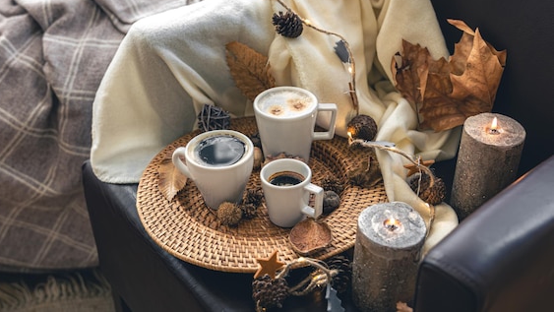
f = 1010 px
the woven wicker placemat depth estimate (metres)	1.21
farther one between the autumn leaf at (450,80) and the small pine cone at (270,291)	autumn leaf
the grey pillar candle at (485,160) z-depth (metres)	1.18
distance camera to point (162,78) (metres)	1.35
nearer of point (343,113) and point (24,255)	point (343,113)
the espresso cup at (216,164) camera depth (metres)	1.21
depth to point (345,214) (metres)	1.21
